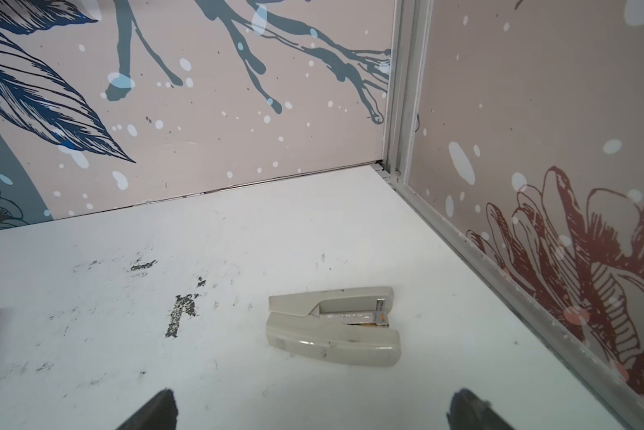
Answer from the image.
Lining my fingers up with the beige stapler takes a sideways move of 14 mm to the right.
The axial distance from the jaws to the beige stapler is 94 mm.
